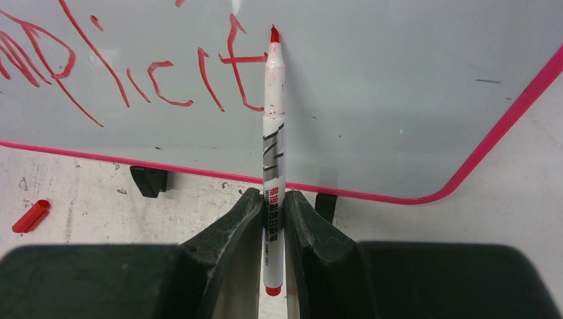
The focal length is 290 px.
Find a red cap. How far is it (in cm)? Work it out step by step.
Location: (38, 212)
Opposite edges: (17, 232), (48, 202)
Size in the image = sqrt((48 - 17)^2 + (232 - 202)^2) = 43 px
Real size ≈ 4.2 cm
Depth = focal length * real size / size in the image = 290 * 4.2 / 43 = 28.3 cm
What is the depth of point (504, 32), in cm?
9.1
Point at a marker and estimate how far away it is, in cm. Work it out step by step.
Location: (274, 109)
Opposite edges: (274, 26), (274, 295)
Size in the image = 295 - 26 = 269 px
Real size ≈ 11.8 cm
Depth = focal length * real size / size in the image = 290 * 11.8 / 269 = 12.7 cm
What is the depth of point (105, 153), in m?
0.209
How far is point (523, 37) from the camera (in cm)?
9.0
